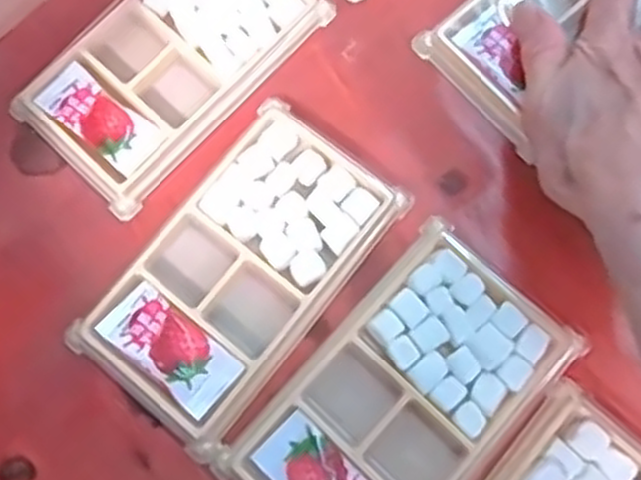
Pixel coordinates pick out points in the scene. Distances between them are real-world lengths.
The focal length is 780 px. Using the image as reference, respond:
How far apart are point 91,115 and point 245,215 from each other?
0.083 m

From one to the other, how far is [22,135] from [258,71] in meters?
0.113

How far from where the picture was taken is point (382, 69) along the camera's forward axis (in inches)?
14.03

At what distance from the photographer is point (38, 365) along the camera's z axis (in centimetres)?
33.1

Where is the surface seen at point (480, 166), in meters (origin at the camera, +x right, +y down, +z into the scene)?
(0.071, -0.033, 0.345)

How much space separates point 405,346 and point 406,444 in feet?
0.127

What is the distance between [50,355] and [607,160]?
23.6 centimetres

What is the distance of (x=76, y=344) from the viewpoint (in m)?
0.331

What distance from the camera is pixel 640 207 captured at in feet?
0.839

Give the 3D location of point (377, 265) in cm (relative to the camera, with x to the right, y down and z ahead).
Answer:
(2.4, 1.0, 33.5)

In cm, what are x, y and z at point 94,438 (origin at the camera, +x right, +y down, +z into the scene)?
(-9.3, 8.1, 32.6)

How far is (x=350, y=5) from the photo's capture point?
36.2cm

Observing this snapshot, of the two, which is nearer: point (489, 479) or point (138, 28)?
point (489, 479)

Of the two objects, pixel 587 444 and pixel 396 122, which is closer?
pixel 587 444

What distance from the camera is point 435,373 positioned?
317 millimetres

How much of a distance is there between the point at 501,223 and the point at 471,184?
22mm

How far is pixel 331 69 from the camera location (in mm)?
356

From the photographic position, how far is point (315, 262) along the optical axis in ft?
1.068

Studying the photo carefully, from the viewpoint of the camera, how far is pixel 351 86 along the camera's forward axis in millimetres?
355

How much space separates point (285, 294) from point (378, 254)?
0.044 metres
